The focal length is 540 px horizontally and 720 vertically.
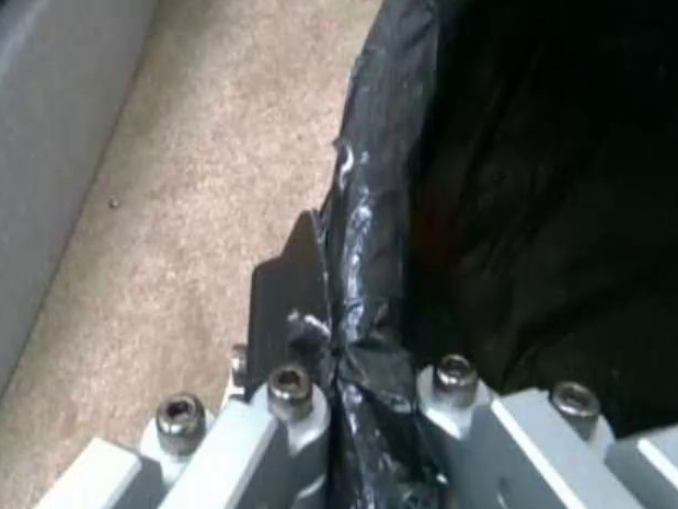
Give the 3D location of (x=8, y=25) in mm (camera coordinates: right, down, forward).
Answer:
(-279, -146, 409)

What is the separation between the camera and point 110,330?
0.461 m

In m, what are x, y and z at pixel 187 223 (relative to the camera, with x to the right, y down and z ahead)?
(-0.153, -0.024, 0.519)

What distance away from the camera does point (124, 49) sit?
0.609 meters

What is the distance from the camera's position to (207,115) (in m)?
0.600

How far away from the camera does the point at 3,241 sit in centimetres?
41.3

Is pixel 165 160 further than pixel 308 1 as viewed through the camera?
No

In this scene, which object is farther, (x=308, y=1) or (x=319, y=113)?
(x=308, y=1)

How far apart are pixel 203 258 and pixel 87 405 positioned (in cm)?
14.5

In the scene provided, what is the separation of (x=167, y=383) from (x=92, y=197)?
0.684 ft

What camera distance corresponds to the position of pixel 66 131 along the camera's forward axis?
49.3cm

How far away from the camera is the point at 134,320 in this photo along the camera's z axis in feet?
1.527

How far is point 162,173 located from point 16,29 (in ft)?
0.598

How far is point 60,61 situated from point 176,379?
0.843 ft

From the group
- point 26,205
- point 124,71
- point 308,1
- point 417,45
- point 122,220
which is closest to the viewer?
point 417,45

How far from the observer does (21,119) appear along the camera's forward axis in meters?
0.420

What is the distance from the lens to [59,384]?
1.427ft

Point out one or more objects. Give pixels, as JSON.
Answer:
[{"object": "black liner", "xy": [375, 374]}]
